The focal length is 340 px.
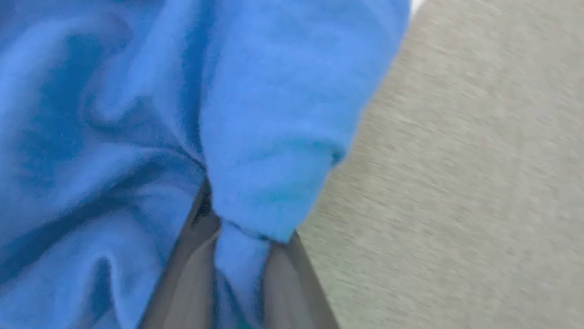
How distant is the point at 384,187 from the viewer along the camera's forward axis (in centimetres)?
15.6

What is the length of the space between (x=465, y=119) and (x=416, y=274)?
0.230 ft

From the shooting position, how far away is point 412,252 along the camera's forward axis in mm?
159

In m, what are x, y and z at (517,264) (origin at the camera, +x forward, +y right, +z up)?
(0.169, 0.098, -0.043)

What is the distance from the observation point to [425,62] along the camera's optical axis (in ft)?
0.515

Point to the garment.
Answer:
(75, 88)

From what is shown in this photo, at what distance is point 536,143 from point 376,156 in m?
0.073

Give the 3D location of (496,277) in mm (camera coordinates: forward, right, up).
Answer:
(167, 88, -49)

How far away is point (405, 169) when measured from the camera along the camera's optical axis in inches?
6.18

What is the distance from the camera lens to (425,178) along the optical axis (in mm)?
159

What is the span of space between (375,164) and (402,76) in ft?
0.133

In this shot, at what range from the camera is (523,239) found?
0.169m

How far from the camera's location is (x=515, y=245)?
168 mm

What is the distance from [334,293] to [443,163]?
73mm

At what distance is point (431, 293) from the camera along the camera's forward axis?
0.528 ft
